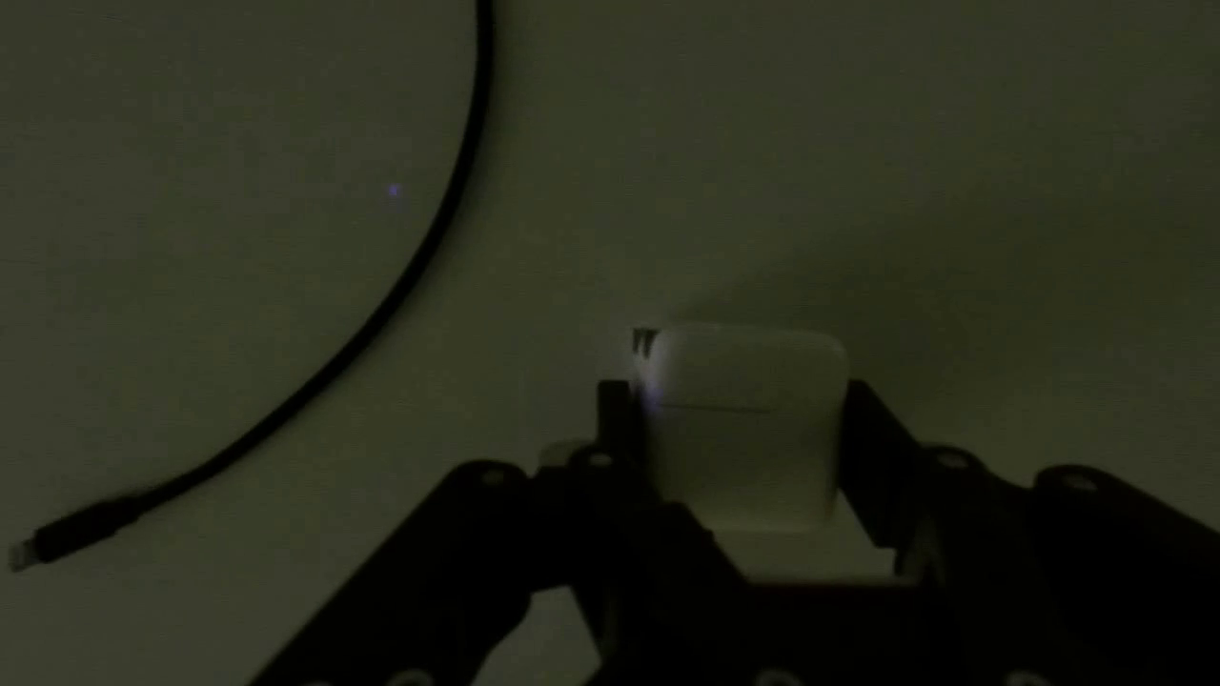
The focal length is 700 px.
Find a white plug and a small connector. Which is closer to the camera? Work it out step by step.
White plug: at (748, 372), depth ≈ 14.2 cm
Small connector: at (85, 530), depth ≈ 16.4 cm
Compare the depths: 14.2 < 16.4
Closer: white plug
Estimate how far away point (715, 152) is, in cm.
17.7
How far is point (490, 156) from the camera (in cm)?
16.7
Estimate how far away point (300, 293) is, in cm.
16.5
